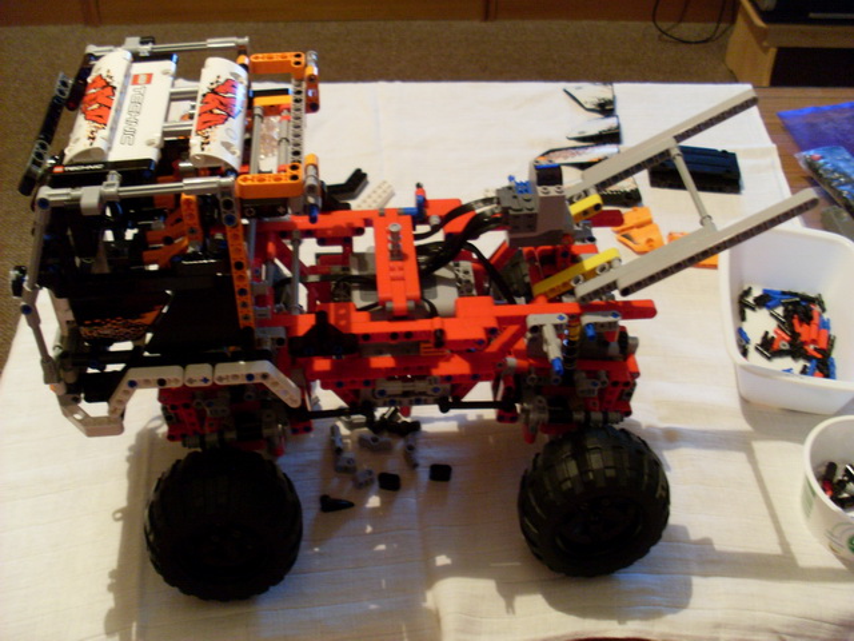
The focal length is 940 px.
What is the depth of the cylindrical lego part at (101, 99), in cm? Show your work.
Edges: (114, 48), (83, 164)
Actual size ≈ 6.3 cm
Size in the image = √((114 − 83)² + (164 − 48)²) = 120 px
Distance = focal length × actual size ÷ size in the image = 940 × 6.3 ÷ 120 = 49.4 cm
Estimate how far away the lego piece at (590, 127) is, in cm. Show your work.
Edges: (566, 136), (620, 135)
Actual size ≈ 5.8 cm
Size in the image = √((620 − 566)² + (136 − 135)²) = 54 px
Distance = focal length × actual size ÷ size in the image = 940 × 5.8 ÷ 54 = 101.0 cm
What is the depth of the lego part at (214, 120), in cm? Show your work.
Edges: (224, 58), (213, 167)
Actual size ≈ 5.8 cm
Size in the image = √((224 − 213)² + (167 − 58)²) = 110 px
Distance = focal length × actual size ÷ size in the image = 940 × 5.8 ÷ 110 = 49.6 cm
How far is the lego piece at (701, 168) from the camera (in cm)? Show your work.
Edges: (649, 169), (741, 177)
Actual size ≈ 9.3 cm
Size in the image = √((741 − 649)² + (177 − 169)²) = 92 px
Distance = focal length × actual size ÷ size in the image = 940 × 9.3 ÷ 92 = 95.0 cm
